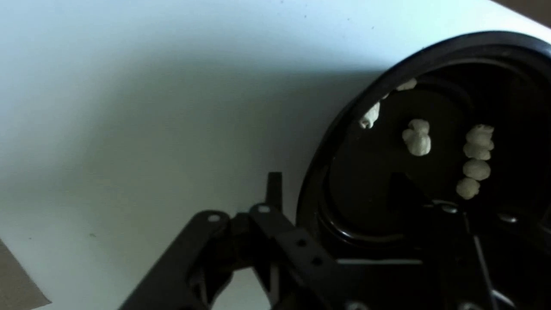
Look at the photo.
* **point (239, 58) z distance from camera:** 172 mm
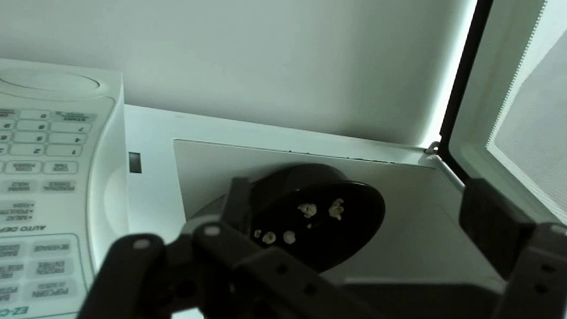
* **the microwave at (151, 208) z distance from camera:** 278 mm
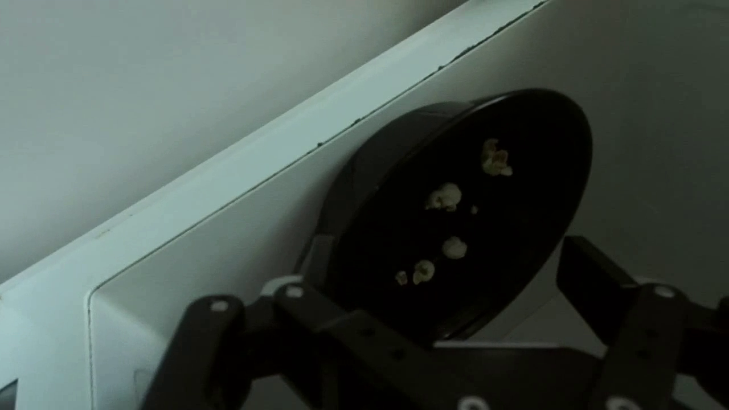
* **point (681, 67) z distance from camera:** 267 mm
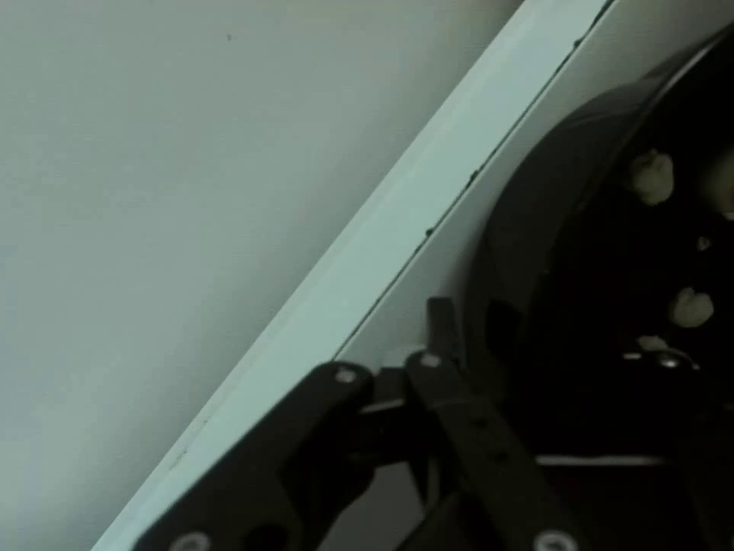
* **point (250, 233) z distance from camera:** 199 mm
